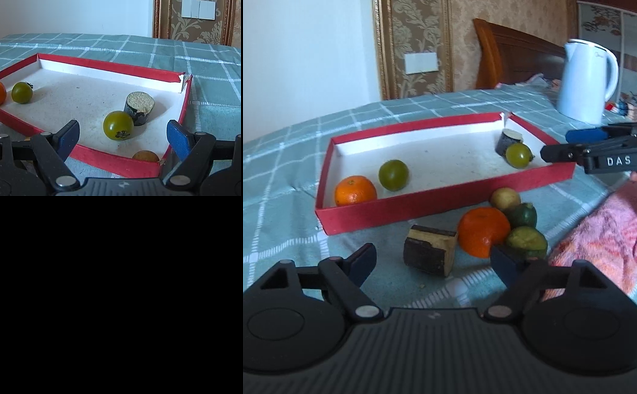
(1) which one closer to camera, pixel 129,2 or the green fruit located at 118,125?
Solution: In the comparison between pixel 129,2 and the green fruit located at 118,125, the closer to the camera is the green fruit located at 118,125.
(2) From the camera's point of view, which is nearer: pixel 123,129 or pixel 54,1?
Solution: Out of pixel 123,129 and pixel 54,1, closest to the camera is pixel 123,129.
(3) Depth comparison between pixel 229,110 and pixel 208,29: which is farther?
Solution: When pixel 229,110 and pixel 208,29 are compared by camera distance, the farther is pixel 208,29.
(4) i need the depth for pixel 110,28
Solution: From where the picture was taken, pixel 110,28 is about 88.2cm away.
(5) Calculate the distance from pixel 171,76 to pixel 208,29.
Solution: The estimated distance from pixel 208,29 to pixel 171,76 is 66.7cm.
(6) Would you say pixel 171,76 lies more than 72cm from where the camera is? Answer yes or no.
Solution: No.
